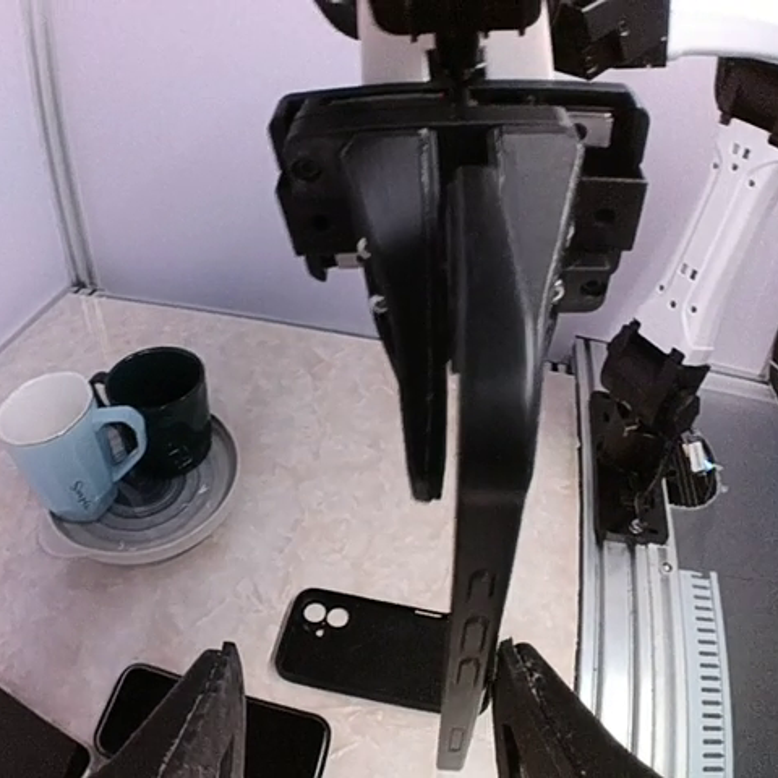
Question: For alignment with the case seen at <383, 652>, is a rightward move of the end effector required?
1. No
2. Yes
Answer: 2. Yes

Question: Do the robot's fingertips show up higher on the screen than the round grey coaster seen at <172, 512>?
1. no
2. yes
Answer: 1. no

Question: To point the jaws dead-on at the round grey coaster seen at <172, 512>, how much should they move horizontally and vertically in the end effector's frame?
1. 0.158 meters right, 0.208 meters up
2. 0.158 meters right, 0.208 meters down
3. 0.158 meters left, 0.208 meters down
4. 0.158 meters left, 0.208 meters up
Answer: 3. 0.158 meters left, 0.208 meters down

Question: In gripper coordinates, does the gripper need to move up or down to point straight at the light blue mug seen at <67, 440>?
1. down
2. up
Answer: 1. down

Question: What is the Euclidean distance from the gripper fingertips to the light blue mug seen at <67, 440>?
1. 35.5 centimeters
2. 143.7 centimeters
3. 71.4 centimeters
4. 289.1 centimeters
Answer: 1. 35.5 centimeters

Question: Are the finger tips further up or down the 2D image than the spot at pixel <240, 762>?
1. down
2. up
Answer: 2. up

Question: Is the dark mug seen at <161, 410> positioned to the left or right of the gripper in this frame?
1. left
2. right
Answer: 1. left

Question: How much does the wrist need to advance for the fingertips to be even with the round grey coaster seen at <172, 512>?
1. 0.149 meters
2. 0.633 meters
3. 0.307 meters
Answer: 3. 0.307 meters

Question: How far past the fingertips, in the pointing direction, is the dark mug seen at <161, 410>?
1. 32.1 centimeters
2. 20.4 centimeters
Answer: 1. 32.1 centimeters

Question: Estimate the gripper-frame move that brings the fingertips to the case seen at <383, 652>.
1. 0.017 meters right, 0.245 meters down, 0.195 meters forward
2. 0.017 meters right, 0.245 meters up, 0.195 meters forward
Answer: 1. 0.017 meters right, 0.245 meters down, 0.195 meters forward

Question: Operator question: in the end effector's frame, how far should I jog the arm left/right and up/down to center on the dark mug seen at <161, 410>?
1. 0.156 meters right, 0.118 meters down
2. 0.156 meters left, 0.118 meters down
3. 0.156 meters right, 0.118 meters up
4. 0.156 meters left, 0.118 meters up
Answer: 2. 0.156 meters left, 0.118 meters down

